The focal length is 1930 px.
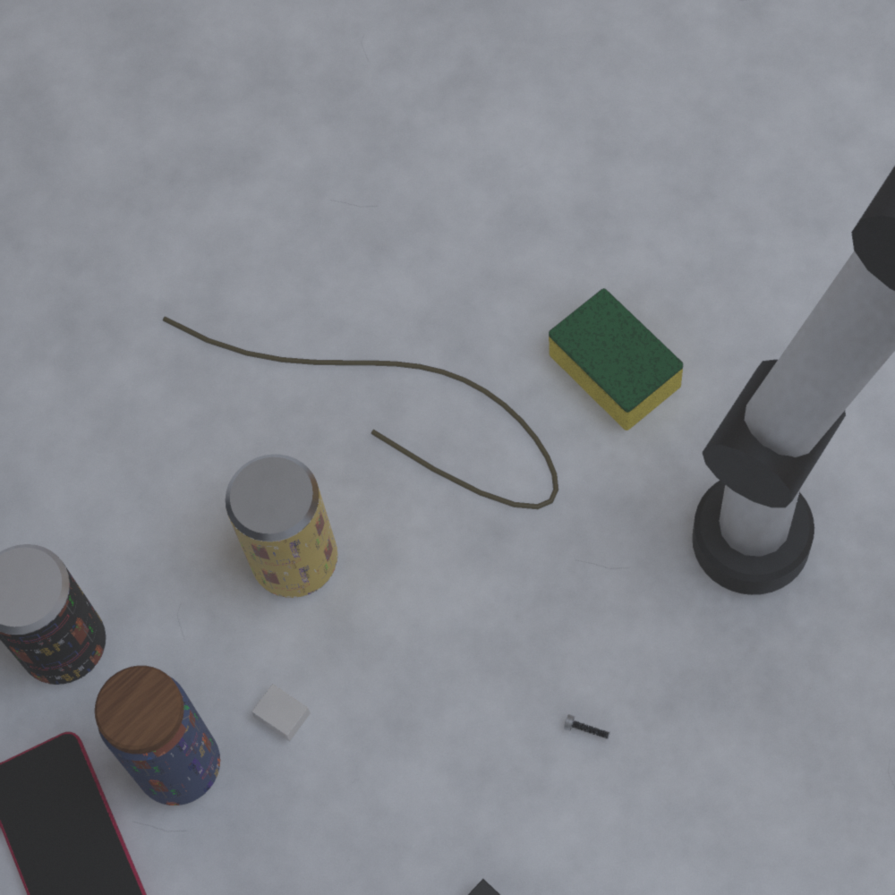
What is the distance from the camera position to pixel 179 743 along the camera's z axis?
1272 millimetres

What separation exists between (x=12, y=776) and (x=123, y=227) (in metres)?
0.463

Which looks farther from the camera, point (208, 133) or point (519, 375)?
point (208, 133)

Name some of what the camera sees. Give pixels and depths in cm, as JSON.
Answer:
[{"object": "can", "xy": [282, 525], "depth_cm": 133.2}]

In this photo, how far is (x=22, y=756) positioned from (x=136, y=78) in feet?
1.951

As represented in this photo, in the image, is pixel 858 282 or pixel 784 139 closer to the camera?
pixel 858 282

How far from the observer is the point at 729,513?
1355mm

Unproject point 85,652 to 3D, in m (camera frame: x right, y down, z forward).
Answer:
(-0.261, 0.148, 1.394)

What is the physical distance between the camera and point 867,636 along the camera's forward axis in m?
1.400

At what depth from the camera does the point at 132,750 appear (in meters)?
1.252

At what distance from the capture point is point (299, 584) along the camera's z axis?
55.64 inches

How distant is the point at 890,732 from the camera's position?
1370 millimetres

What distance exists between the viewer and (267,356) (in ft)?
4.990

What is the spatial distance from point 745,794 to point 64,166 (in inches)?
29.81

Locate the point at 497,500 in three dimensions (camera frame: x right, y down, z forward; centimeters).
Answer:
(3.8, 4.0, 145.9)

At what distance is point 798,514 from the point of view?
1405 mm

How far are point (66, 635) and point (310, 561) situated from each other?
178mm

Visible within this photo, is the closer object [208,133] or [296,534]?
[296,534]
